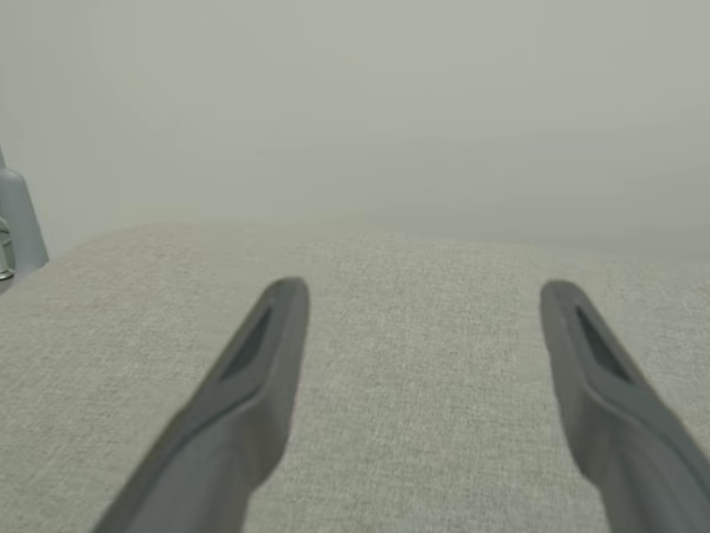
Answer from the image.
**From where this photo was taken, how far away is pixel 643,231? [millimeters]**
695 mm

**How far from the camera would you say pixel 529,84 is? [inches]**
25.7 in

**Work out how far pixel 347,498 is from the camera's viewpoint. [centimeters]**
23.5 cm

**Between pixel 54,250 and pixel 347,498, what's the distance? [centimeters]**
87.0 cm

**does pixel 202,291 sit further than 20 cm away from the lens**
yes

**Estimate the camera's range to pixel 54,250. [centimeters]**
97.8 cm

